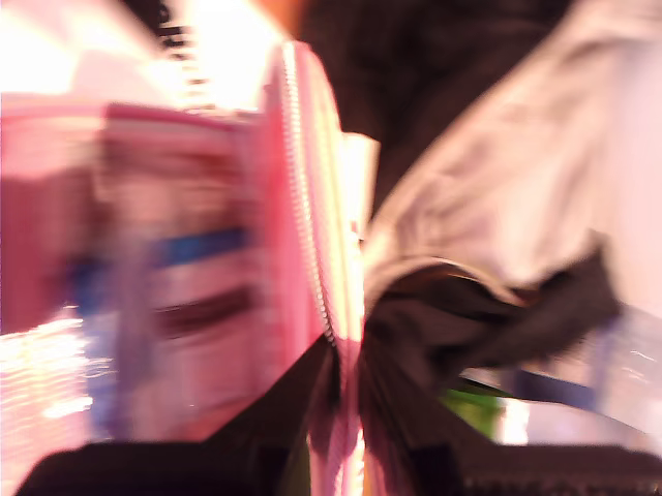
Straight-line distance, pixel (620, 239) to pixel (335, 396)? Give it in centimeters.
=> 55.1 cm
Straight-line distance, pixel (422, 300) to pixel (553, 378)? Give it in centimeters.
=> 17.6 cm
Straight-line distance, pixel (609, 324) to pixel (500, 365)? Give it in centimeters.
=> 13.0 cm
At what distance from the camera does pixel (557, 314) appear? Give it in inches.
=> 18.7 in
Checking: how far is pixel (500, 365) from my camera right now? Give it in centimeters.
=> 49.5 cm
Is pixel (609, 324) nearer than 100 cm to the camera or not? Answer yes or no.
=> yes
